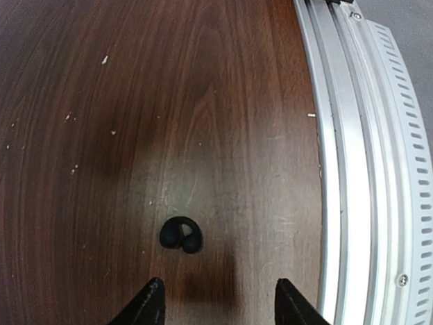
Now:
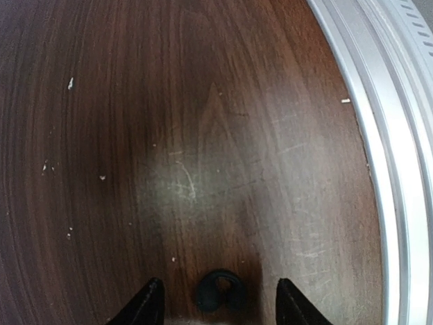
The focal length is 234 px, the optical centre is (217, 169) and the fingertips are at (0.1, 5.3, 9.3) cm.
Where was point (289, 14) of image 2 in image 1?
[284, 43]
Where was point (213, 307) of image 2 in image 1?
[172, 244]
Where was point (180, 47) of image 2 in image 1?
[194, 52]
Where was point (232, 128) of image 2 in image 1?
[217, 117]
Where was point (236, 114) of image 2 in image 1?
[223, 109]
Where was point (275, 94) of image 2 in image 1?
[256, 100]
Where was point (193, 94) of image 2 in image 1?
[196, 87]
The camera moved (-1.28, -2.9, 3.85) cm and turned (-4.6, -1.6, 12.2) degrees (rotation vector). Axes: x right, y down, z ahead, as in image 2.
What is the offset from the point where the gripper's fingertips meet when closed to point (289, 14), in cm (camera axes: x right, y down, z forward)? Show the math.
Same point in image 1: (284, 43)
Lens distortion: too large to triangulate
Depth by eye ~ 13.7 cm
Right of the camera ~ 5.1 cm
Down from the camera ~ -11.1 cm
From the fingertips = (right, down, depth) - fingertips = (5.1, -11.1, 13.7) - (0.1, 5.3, 9.3) = (5.0, -16.4, 4.4) cm
Between the fingers? no
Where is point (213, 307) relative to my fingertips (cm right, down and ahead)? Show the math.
Same point in image 1: (172, 244)
Lens distortion: too large to triangulate
Depth by eye ~ 10.3 cm
Right of the camera ~ -0.2 cm
Down from the camera ~ 6.9 cm
From the fingertips = (right, down, depth) - fingertips = (-0.2, 6.9, 10.3) - (0.1, 5.3, 9.3) = (-0.3, 1.6, 1.0) cm
Between the fingers? no
